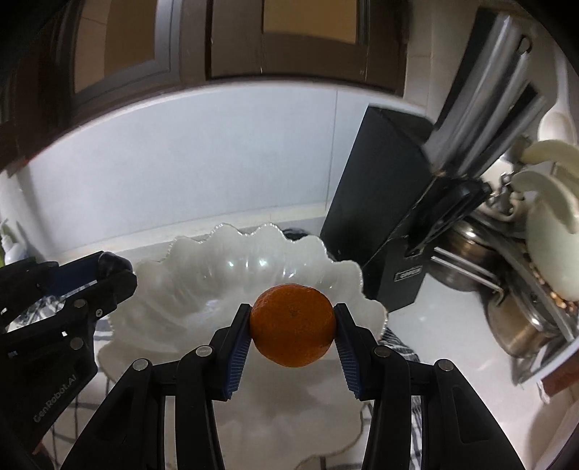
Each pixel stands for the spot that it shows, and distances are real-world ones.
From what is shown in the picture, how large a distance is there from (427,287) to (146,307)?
1.292 ft

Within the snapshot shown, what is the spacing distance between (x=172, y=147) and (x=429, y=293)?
0.420 meters

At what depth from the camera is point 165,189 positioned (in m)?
0.269

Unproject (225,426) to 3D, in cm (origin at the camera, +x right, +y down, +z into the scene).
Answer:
(-6.3, 16.5, 15.2)

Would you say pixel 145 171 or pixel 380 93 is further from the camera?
pixel 380 93

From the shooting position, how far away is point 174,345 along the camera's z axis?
0.211 m

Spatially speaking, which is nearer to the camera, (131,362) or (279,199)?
(131,362)

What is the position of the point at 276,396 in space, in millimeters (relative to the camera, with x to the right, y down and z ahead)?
(-16, 143, 182)

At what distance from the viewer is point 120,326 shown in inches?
6.85

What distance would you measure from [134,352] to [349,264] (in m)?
0.255

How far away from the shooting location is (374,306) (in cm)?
20.0

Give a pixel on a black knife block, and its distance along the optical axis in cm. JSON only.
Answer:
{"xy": [384, 224], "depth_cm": 19.3}

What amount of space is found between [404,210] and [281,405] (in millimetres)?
206

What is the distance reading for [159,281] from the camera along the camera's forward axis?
0.239 metres

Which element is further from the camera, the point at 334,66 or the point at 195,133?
the point at 334,66

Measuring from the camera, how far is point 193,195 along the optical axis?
29.0 centimetres

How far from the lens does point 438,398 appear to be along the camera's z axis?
49mm

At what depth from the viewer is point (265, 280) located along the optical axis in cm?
28.1
